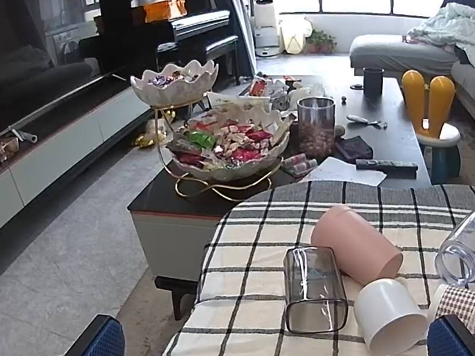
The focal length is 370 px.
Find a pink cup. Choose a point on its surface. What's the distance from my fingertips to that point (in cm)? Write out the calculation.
Where the fingertips would meet: at (275, 309), depth ≈ 13.1 cm
Pink cup: at (368, 256), depth ≈ 42.2 cm
Forward = object depth − fingertip depth = 42.2 − 13.1 = 29.1 cm
Right of the fingertips ≈ 10.9 cm
Down from the fingertips ≈ 1.6 cm
Straight-line distance = √(forward² + right² + down²) = √(29.1² + 10.9² + 1.6²) = 31.1 cm
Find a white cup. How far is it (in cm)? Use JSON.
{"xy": [391, 321], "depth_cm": 32.7}
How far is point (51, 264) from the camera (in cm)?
127.7
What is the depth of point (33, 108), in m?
1.580
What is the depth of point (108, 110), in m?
1.863
